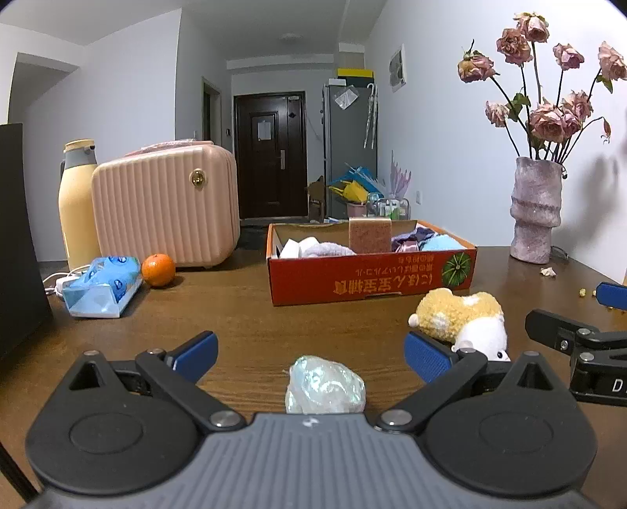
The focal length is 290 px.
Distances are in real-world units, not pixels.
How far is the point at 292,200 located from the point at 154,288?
4.521m

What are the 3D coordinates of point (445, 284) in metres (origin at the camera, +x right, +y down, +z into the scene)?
(0.212, 0.036, 0.430)

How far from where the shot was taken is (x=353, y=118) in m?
2.804

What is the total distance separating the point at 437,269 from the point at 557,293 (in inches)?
10.39

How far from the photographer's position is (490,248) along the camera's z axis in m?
0.648

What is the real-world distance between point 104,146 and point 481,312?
132.36 inches

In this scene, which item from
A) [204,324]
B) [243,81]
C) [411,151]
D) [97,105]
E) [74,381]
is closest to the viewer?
[74,381]

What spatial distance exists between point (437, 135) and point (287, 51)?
134.74 inches

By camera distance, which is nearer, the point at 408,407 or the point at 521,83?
the point at 408,407

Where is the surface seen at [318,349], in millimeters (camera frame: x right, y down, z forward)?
(7, 96, 313)

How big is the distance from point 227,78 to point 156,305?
186.22 inches

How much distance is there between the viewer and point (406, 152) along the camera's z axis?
205.3 cm

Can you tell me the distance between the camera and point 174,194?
48.5cm

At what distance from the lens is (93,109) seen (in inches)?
85.26

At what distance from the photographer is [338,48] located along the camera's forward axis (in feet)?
10.189

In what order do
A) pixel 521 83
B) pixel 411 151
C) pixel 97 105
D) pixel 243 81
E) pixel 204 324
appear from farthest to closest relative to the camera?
1. pixel 243 81
2. pixel 97 105
3. pixel 411 151
4. pixel 521 83
5. pixel 204 324

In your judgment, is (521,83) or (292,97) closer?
(521,83)

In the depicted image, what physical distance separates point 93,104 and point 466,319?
3588 mm

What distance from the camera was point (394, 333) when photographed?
335 mm

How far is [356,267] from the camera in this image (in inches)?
15.68

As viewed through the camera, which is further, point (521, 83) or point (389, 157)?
point (389, 157)

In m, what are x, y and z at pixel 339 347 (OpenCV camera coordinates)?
(0.031, 0.095, 0.314)

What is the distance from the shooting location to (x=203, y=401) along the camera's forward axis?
0.066 m
